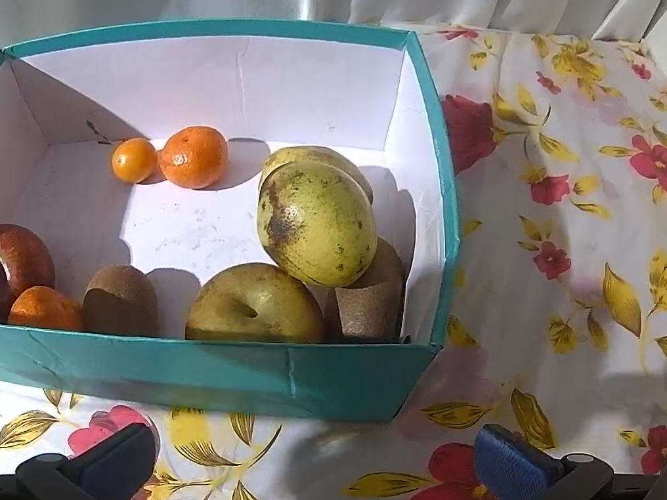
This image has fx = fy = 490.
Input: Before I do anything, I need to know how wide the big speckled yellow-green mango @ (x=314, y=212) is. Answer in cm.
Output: Around 5.4 centimeters, I'd say.
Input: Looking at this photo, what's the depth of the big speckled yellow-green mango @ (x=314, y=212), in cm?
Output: 21.2 centimeters or so.
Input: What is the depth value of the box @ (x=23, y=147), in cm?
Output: It's about 31.6 centimeters away.
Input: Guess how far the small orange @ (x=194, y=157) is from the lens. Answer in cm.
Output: The camera is 30.4 centimeters from the small orange @ (x=194, y=157).
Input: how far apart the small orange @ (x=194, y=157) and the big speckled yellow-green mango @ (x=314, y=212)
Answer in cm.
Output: Somewhere around 13.4 centimeters.
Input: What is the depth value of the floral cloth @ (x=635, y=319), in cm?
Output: The floral cloth @ (x=635, y=319) sits about 29.4 centimeters away.
